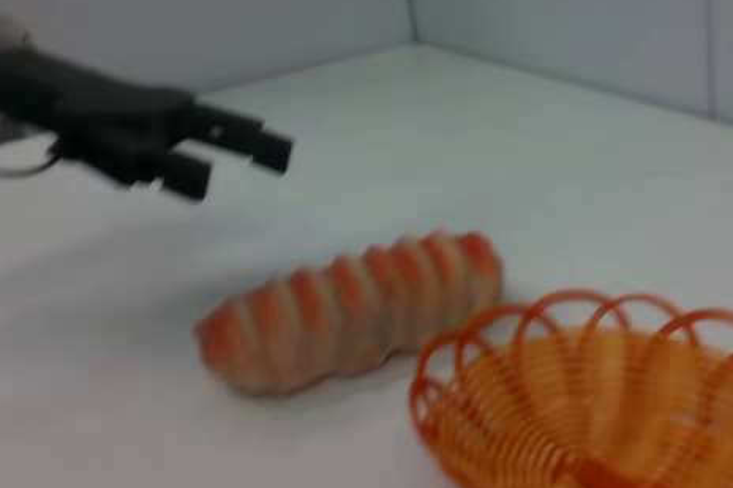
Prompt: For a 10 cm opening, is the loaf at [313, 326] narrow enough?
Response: yes

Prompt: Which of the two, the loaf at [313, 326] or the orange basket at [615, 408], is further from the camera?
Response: the loaf

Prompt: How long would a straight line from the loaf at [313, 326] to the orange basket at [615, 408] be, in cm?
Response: 13.1 cm

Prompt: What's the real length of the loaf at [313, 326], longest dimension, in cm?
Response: 14.0 cm

